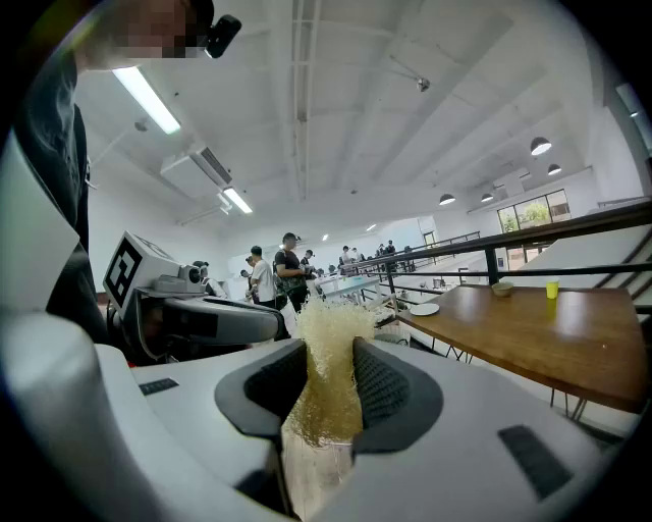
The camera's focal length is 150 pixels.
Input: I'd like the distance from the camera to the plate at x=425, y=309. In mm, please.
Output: 736 millimeters
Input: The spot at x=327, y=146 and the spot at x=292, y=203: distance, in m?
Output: 2.062 meters
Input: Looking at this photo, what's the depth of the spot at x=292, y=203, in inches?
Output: 175.9 inches
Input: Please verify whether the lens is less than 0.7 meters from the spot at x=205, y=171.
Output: no
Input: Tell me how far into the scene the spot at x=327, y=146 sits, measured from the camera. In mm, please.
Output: 2843 millimeters
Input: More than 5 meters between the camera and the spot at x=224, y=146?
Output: no
